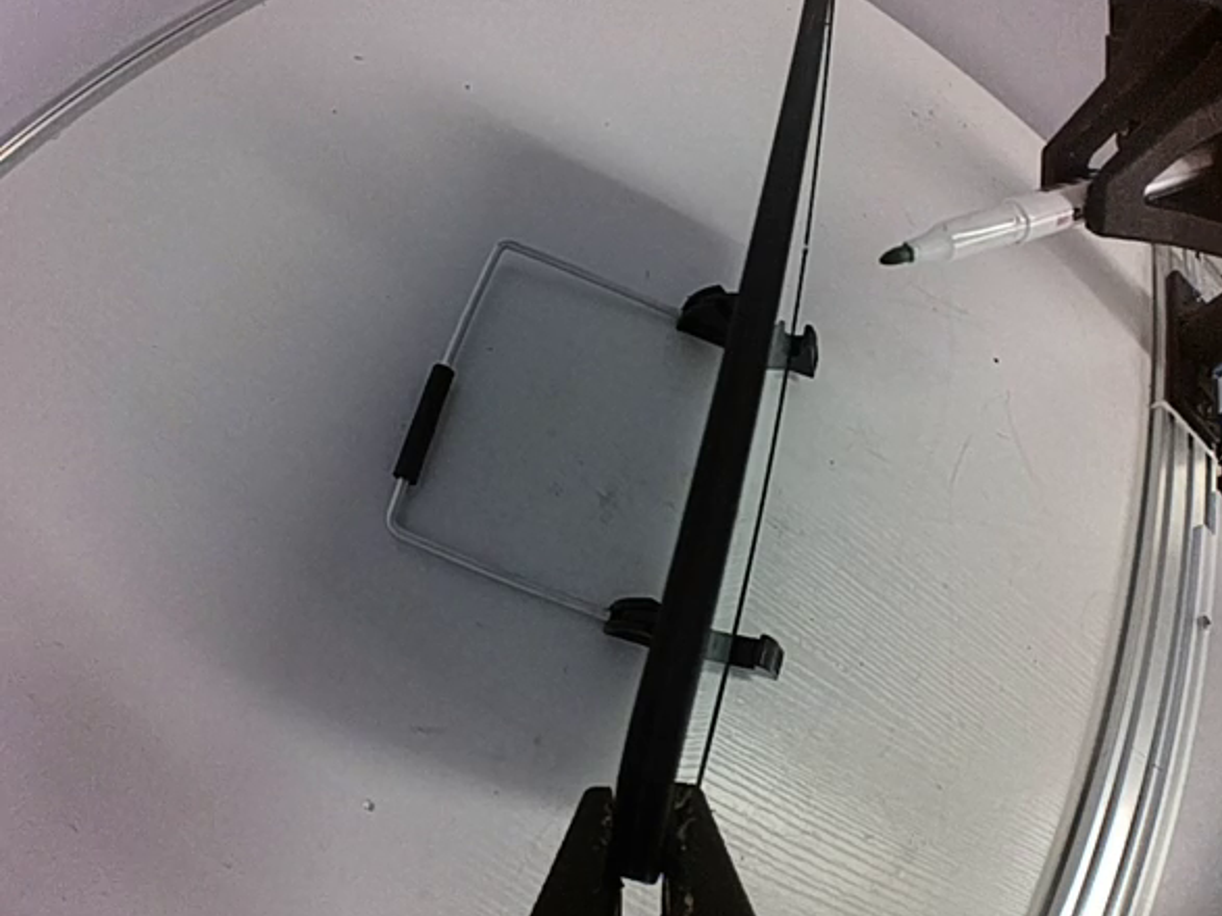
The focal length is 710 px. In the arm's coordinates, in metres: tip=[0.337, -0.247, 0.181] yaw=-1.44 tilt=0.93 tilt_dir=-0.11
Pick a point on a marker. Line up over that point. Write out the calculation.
Marker: pixel (1029, 217)
Where the gripper would land: (507, 780)
Offset right in the image: about 0.072 m
Offset up in the image: about 0.104 m
Image right, in the arm's axes = (cos(yaw), sin(yaw)) = (cos(-1.44), sin(-1.44)) = (0.130, -0.991)
Image up, in the arm's axes = (-sin(yaw), cos(yaw)) = (0.991, 0.130)
Move = offset right * image right + offset up * image up = 0.072 * (0.130, -0.991) + 0.104 * (0.991, 0.130) = (0.112, -0.058) m
New position = tip + move = (0.337, -0.247) + (0.112, -0.058) = (0.449, -0.305) m
Distance to move = sqrt(0.112^2 + (-0.058)^2) = 0.126 m
Lined up to begin with (within 0.02 m)? 0.126 >= 0.02, so no
